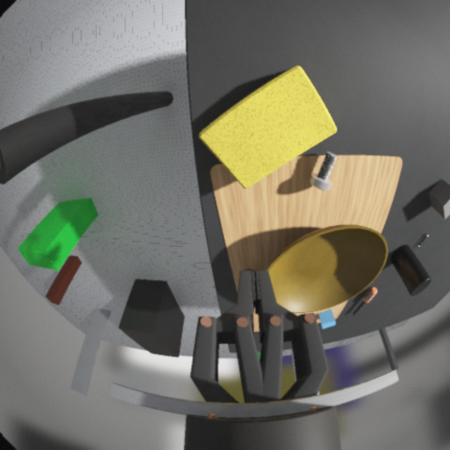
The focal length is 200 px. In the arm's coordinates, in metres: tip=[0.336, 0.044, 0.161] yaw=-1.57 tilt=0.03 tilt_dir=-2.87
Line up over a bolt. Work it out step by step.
Bolt: at (323, 173)
Going straight down, the gripper lands at: (245, 185)
Gap right in the picture ~ 0.074 m
Gap up in the picture ~ 0.023 m
Picture right, in the arm's axes = (cos(yaw), sin(yaw)) = (cos(-1.57), sin(-1.57)) = (0.001, -1.000)
Picture up, in the arm's axes = (-sin(yaw), cos(yaw)) = (1.000, 0.001)
Move = gap right * picture right + gap up * picture up = 0.074 * (0.001, -1.000) + 0.023 * (1.000, 0.001) = (0.023, -0.074) m
Target = tip + move = (0.336, 0.044) + (0.023, -0.074) = (0.359, -0.030) m
Distance to move = sqrt(0.023**2 + (-0.074)**2) = 0.077 m
Lined up before moving (within 0.02 m)? 0.077 >= 0.02, so no
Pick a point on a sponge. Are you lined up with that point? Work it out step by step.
Sponge: at (269, 127)
Going straight down, the gripper lands at: (245, 185)
Gap right in the picture ~ 0.017 m
Gap up in the picture ~ 0.064 m
Picture right, in the arm's axes = (cos(yaw), sin(yaw)) = (cos(-1.57), sin(-1.57)) = (0.001, -1.000)
Picture up, in the arm's axes = (-sin(yaw), cos(yaw)) = (1.000, 0.001)
Move = gap right * picture right + gap up * picture up = 0.017 * (0.001, -1.000) + 0.064 * (1.000, 0.001) = (0.064, -0.017) m
Target = tip + move = (0.336, 0.044) + (0.064, -0.017) = (0.400, 0.027) m
Distance to move = sqrt(0.064**2 + (-0.017)**2) = 0.066 m
Lined up (within 0.02 m)? 0.066 >= 0.02, so no
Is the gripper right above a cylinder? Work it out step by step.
Cylinder: at (410, 270)
Going straight down, the gripper lands at: (245, 185)
Gap right in the picture ~ 0.268 m
Gap up in the picture ~ -0.108 m
Picture right, in the arm's axes = (cos(yaw), sin(yaw)) = (cos(-1.57), sin(-1.57)) = (0.001, -1.000)
Picture up, in the arm's axes = (-sin(yaw), cos(yaw)) = (1.000, 0.001)
Move = gap right * picture right + gap up * picture up = 0.268 * (0.001, -1.000) + (-0.108) * (1.000, 0.001) = (-0.108, -0.268) m
Target = tip + move = (0.336, 0.044) + (-0.108, -0.268) = (0.228, -0.224) m
Distance to move = sqrt((-0.108)**2 + (-0.268)**2) = 0.289 m
Lined up (within 0.02 m)? 0.289 >= 0.02, so no
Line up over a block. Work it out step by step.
Block: at (443, 199)
Going straight down, the gripper lands at: (245, 185)
Gap right in the picture ~ 0.285 m
Gap up in the picture ~ 0.014 m (as if seen from straight overhead; perspective puts the point's pixel below the landing spot)
Picture right, in the arm's axes = (cos(yaw), sin(yaw)) = (cos(-1.57), sin(-1.57)) = (0.001, -1.000)
Picture up, in the arm's axes = (-sin(yaw), cos(yaw)) = (1.000, 0.001)
Move = gap right * picture right + gap up * picture up = 0.285 * (0.001, -1.000) + 0.014 * (1.000, 0.001) = (0.014, -0.285) m
Target = tip + move = (0.336, 0.044) + (0.014, -0.285) = (0.350, -0.241) m
Distance to move = sqrt(0.014**2 + (-0.285)**2) = 0.285 m
Lined up before moving (within 0.02 m)? 0.285 >= 0.02, so no
